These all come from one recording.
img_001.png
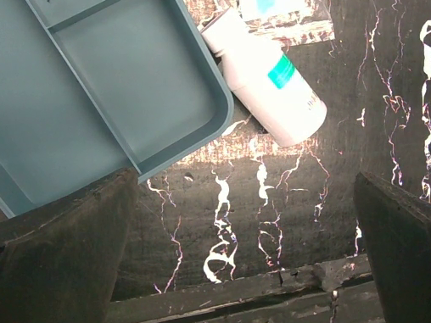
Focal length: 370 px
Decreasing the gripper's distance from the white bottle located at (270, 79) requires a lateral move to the right.
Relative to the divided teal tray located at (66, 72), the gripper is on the right.
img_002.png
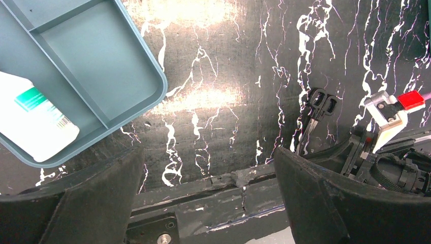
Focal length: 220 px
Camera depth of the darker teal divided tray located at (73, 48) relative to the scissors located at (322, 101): closer.
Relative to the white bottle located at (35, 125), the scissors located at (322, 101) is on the right in the image.
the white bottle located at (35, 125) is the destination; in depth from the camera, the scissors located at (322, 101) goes closer
